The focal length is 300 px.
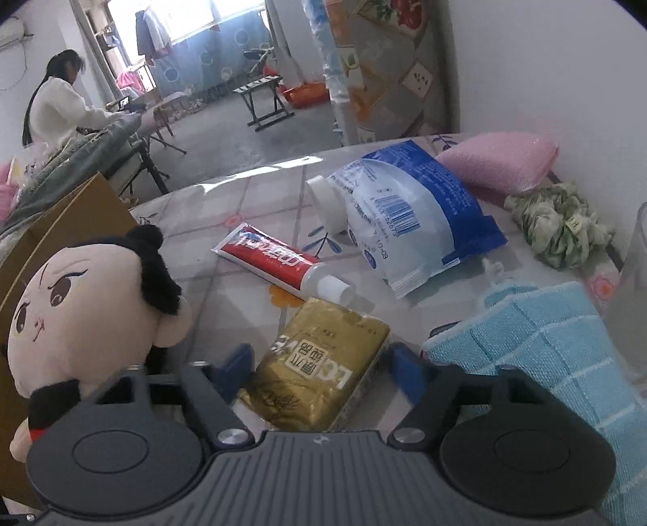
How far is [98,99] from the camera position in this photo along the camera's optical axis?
2015 millimetres

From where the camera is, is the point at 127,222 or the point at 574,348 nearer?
the point at 574,348

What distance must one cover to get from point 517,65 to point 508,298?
30.2cm

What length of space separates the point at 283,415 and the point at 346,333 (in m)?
0.048

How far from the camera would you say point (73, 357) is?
0.373 ft

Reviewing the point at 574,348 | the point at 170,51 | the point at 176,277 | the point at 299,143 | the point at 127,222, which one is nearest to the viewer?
the point at 574,348

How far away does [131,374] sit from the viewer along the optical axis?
0.241 ft

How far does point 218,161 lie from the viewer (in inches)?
62.42

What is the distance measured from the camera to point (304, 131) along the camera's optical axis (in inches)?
60.51

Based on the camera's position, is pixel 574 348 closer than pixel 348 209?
Yes

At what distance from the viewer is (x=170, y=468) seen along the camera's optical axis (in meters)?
0.043

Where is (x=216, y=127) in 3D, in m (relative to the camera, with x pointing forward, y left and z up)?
(2.199, 0.876, 1.226)

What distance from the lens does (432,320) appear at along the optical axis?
17.0cm

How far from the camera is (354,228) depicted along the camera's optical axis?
19.7 centimetres

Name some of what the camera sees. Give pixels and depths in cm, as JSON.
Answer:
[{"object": "bench", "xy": [242, 283], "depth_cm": 23.2}, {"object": "doll", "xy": [81, 308], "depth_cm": 12.2}]

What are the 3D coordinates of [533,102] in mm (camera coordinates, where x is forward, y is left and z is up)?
(233, -235, 191)

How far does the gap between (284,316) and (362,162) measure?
13.1 cm

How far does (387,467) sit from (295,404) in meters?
0.071
